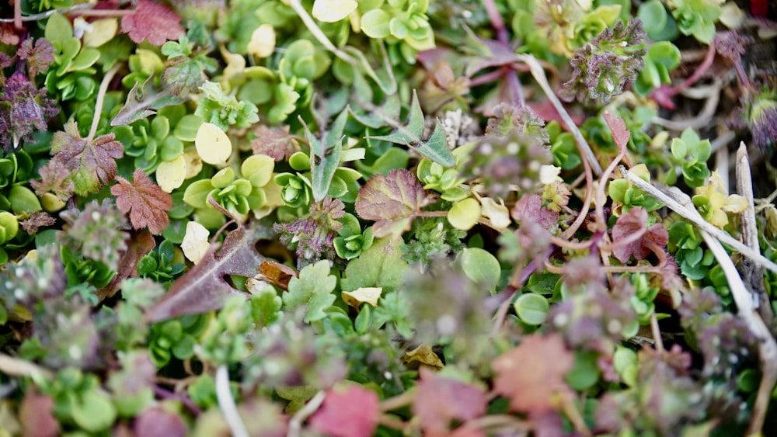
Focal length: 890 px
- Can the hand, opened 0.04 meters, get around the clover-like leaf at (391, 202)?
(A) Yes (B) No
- (A)
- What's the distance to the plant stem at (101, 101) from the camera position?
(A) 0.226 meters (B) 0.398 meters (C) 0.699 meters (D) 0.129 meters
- (A)
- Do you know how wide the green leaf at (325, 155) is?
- 0.007 meters
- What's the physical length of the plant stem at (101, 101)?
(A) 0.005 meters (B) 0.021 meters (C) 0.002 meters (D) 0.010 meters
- (B)
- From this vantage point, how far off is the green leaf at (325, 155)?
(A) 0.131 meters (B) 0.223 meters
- (B)
